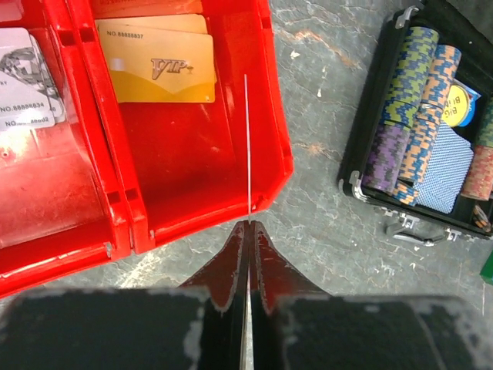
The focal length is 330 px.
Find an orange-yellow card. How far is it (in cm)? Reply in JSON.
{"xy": [161, 65], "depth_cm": 25.4}
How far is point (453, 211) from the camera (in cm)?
44.4
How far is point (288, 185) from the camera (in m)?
0.34
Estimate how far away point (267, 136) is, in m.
0.26
